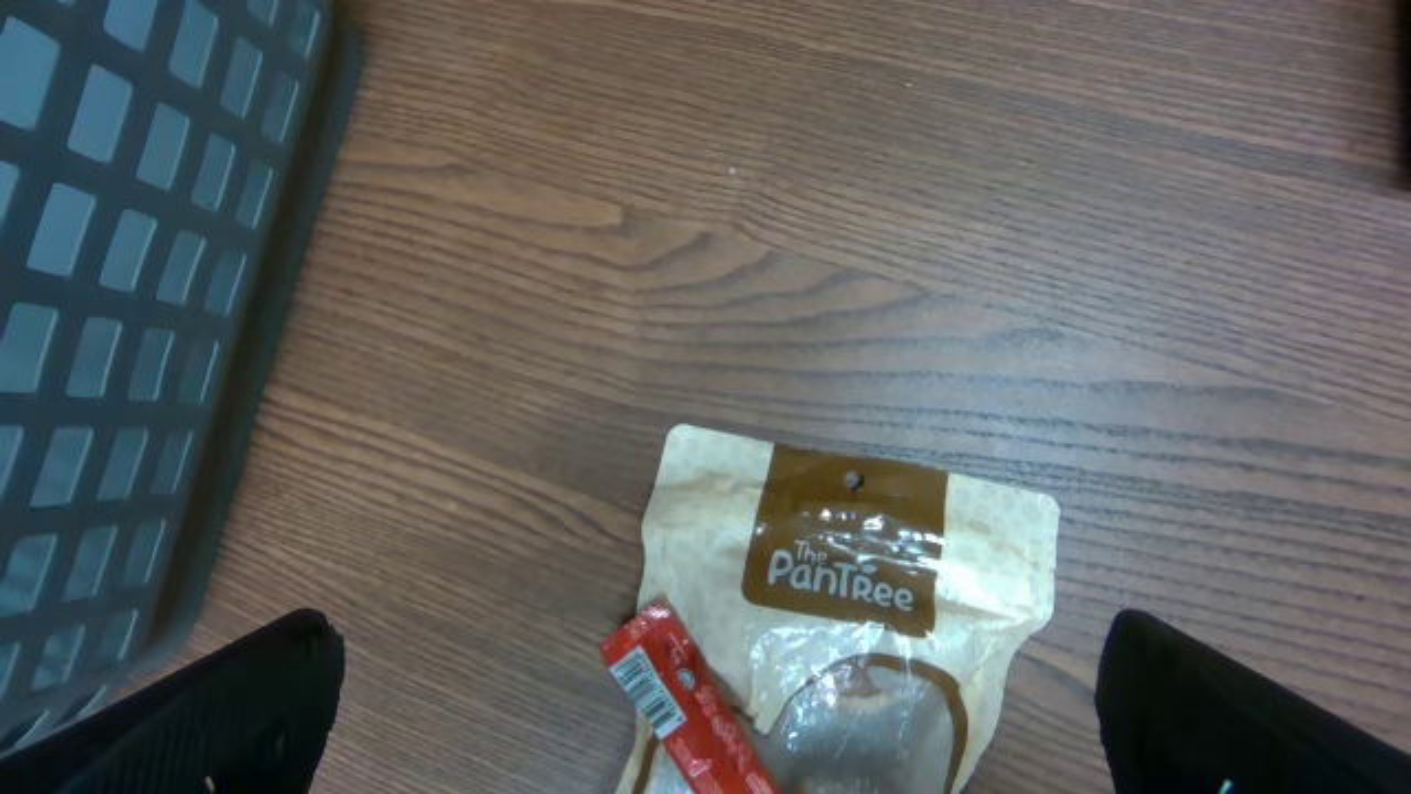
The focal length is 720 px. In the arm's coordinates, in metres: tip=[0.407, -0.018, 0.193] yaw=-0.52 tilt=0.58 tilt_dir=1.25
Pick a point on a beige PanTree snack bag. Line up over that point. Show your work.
Beige PanTree snack bag: at (849, 561)
Spot straight below the gripper: (765, 539)
Error right in the image ≈ 0.032 m
Error up in the image ≈ -0.007 m
Image right, in the arm's axes = (cos(yaw), sin(yaw)) = (cos(-0.52), sin(-0.52)) = (0.868, -0.497)
Image up, in the arm's axes = (-sin(yaw), cos(yaw)) = (0.497, 0.868)
Move = error right × image right + error up × image up = 0.032 × (0.868, -0.497) + (-0.007) × (0.497, 0.868) = (0.024, -0.022) m
New position = tip + move = (0.407, -0.018) + (0.024, -0.022) = (0.431, -0.040) m
Length of the move = √(0.024² + (-0.022)²) = 0.033 m
Lined up before the move (within 0.02 m)? 0.033 ≥ 0.02, so no
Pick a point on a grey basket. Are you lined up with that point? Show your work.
Grey basket: at (133, 290)
Spot straight below the gripper: (765, 539)
Error right in the image ≈ -0.209 m
Error up in the image ≈ 0.083 m
Image right, in the arm's axes = (cos(yaw), sin(yaw)) = (cos(-0.52), sin(-0.52)) = (0.868, -0.497)
Image up, in the arm's axes = (-sin(yaw), cos(yaw)) = (0.497, 0.868)
Move = error right × image right + error up × image up = -0.209 × (0.868, -0.497) + 0.083 × (0.497, 0.868) = (-0.140, 0.176) m
New position = tip + move = (0.407, -0.018) + (-0.140, 0.176) = (0.267, 0.158) m
Length of the move = √((-0.140)² + 0.176²) = 0.225 m
Lined up (within 0.02 m)? 0.225 ≥ 0.02, so no
